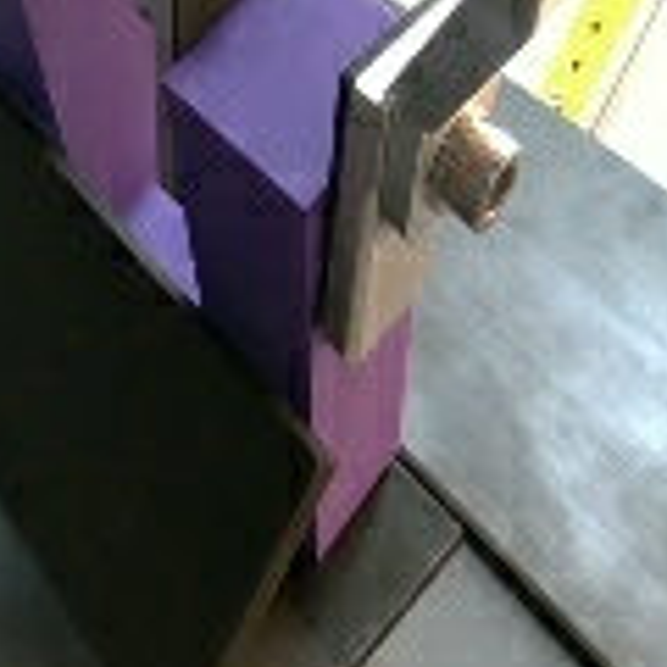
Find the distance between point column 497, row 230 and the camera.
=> 0.45 metres
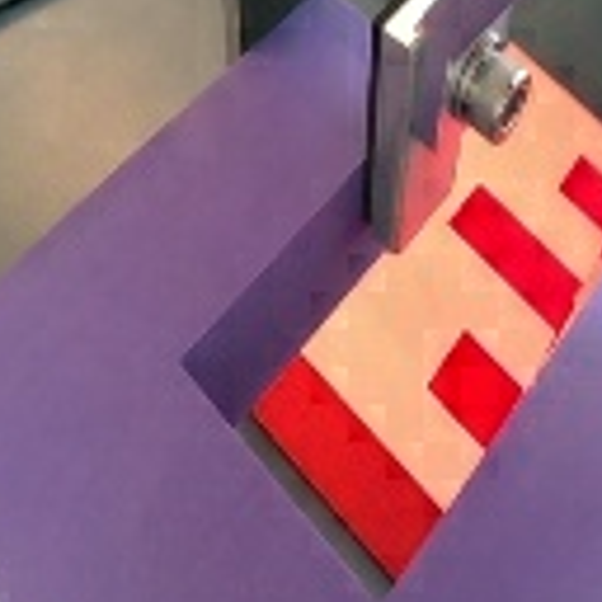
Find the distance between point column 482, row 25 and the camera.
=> 0.12 metres
